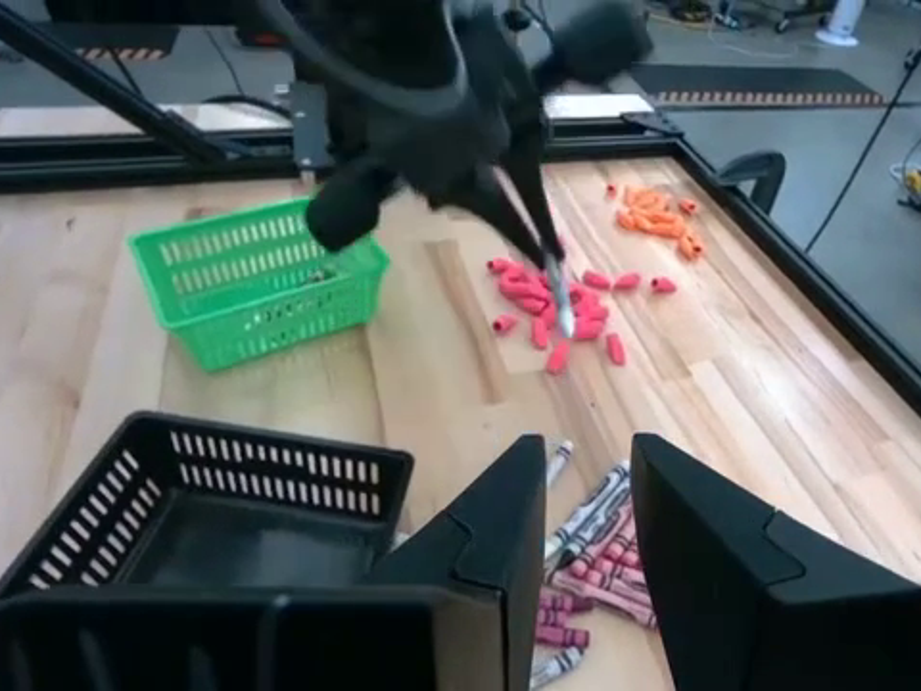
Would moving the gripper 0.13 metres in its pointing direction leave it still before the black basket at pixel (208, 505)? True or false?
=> true
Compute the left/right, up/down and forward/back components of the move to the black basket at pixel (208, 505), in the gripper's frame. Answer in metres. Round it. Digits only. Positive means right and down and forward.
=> [-0.20, 0.15, 0.20]
